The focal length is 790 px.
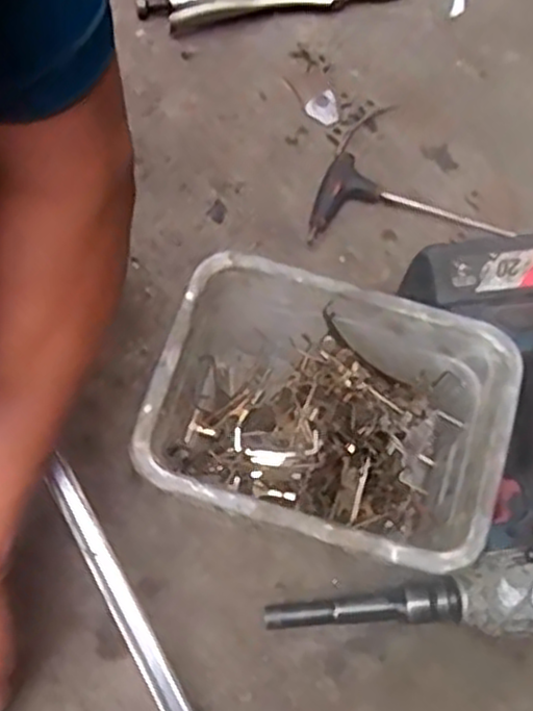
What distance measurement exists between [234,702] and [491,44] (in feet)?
1.860

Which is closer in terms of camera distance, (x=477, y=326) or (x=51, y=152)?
(x=51, y=152)

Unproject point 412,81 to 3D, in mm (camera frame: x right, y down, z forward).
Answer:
(117, -220, 676)

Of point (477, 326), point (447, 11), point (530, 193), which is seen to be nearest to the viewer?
point (477, 326)

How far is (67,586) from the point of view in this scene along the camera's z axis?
1.590 feet

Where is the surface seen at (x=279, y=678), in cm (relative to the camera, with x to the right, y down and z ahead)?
(0.8, 19.7, 46.9)

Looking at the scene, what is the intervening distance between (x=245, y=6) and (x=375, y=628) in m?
0.511

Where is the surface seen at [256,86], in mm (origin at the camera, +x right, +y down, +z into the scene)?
(-9, -213, 659)

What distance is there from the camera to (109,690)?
0.461 metres

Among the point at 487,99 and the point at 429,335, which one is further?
the point at 487,99

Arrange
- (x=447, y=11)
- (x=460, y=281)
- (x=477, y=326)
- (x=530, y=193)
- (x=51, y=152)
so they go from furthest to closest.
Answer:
(x=447, y=11) → (x=530, y=193) → (x=460, y=281) → (x=477, y=326) → (x=51, y=152)

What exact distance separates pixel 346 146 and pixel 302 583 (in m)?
0.345

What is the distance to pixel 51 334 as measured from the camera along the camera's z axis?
1.085ft

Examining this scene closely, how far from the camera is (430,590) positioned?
463 mm

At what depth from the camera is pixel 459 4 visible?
0.726 meters

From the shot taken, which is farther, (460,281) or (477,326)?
(460,281)

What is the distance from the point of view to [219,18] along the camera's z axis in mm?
694

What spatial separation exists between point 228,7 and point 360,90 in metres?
0.135

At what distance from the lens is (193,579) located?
491 mm

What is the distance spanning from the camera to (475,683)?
0.477 m

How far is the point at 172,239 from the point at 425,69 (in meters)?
0.263

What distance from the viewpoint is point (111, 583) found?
1.508ft

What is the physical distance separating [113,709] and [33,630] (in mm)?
71
